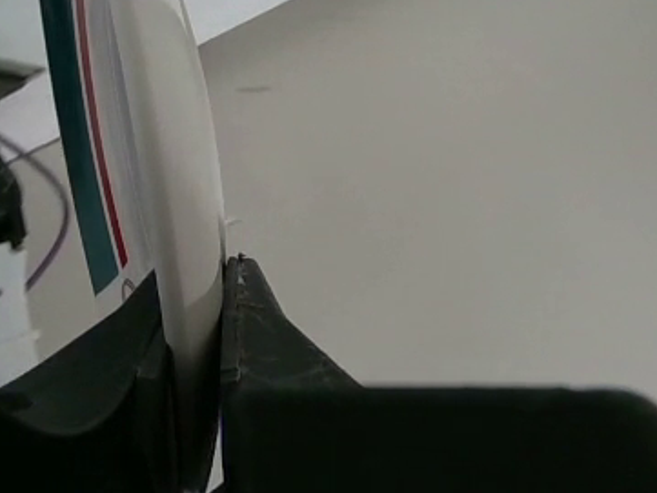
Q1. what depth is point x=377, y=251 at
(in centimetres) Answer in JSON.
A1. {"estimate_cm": 77.6}

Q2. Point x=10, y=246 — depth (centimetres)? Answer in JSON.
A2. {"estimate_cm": 53.7}

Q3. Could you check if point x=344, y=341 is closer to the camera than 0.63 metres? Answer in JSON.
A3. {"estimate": false}

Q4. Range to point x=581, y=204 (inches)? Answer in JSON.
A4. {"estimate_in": 28.4}

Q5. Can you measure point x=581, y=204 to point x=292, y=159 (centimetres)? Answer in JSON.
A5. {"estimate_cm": 29.5}

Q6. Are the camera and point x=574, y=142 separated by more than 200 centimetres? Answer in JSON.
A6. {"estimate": false}

